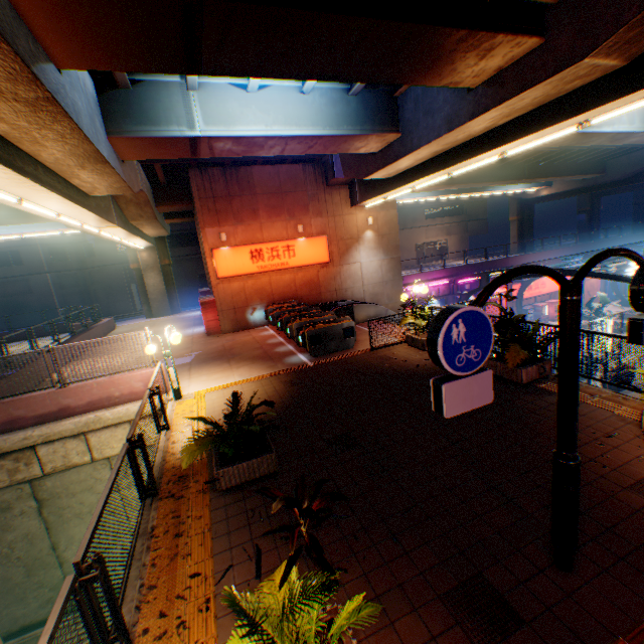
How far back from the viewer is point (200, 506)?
525 cm

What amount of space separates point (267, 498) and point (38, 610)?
10.7 m

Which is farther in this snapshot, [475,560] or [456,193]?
[456,193]

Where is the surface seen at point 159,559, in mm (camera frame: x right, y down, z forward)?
(-2208, 3233, 4375)

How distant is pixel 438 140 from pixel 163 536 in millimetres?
12422

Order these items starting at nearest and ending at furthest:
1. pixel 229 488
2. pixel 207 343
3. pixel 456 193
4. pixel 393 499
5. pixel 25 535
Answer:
pixel 393 499
pixel 229 488
pixel 25 535
pixel 207 343
pixel 456 193

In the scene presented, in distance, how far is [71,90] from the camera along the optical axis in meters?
6.41

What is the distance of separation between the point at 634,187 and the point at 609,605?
58702mm

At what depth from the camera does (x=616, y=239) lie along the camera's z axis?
3606cm

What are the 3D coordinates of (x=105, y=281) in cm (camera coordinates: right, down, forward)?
(-2500, -470, 3712)

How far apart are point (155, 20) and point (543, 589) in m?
9.22

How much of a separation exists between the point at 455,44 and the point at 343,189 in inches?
513

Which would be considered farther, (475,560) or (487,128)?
(487,128)

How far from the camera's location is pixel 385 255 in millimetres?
21281

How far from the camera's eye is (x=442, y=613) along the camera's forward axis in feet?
10.9

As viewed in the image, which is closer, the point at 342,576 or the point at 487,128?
the point at 342,576

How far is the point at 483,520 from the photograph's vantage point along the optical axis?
431cm

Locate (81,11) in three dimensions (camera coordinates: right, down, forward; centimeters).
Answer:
(-353, -455, 472)

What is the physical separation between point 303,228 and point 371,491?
1632cm

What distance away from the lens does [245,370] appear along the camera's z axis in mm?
11602

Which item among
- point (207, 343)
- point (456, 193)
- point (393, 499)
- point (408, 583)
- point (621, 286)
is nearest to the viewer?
point (408, 583)

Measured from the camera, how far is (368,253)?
20.8 meters

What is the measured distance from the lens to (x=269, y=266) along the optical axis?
1852 centimetres
